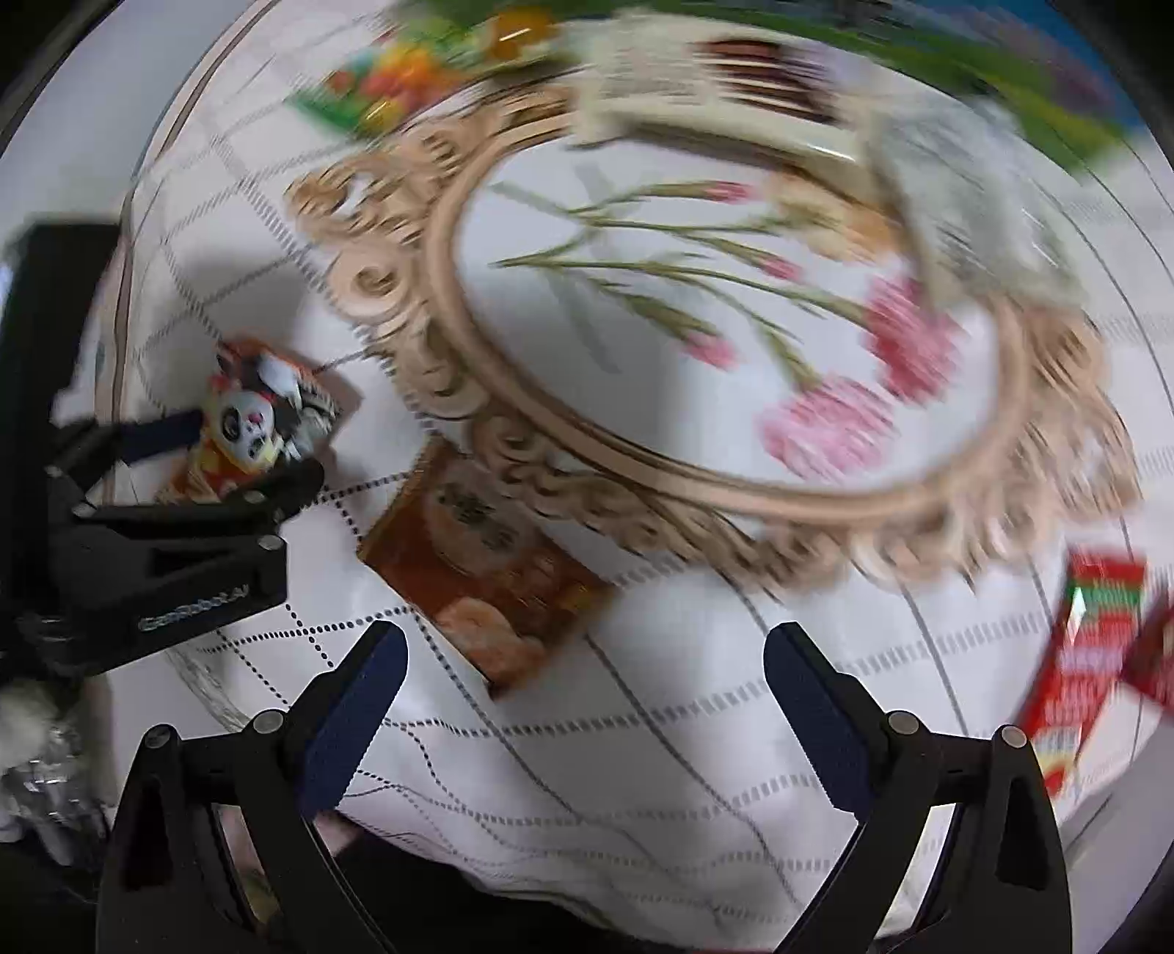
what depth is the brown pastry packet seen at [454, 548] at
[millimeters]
142 mm
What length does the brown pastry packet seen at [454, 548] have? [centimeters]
7.2 cm
